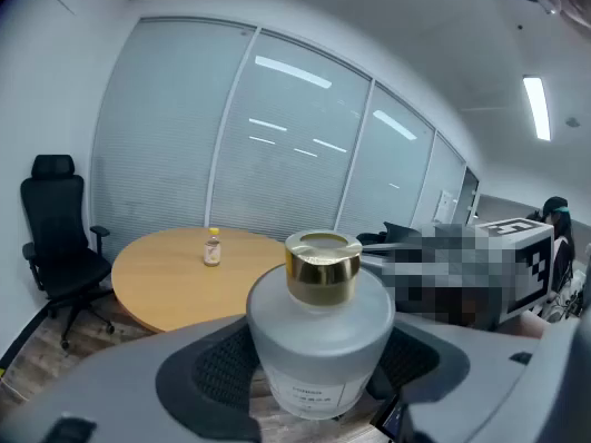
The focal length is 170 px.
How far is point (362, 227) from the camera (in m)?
1.717
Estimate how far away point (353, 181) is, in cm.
150.8
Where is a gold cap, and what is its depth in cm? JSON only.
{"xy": [321, 259], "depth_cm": 5.0}
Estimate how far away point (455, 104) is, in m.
1.715
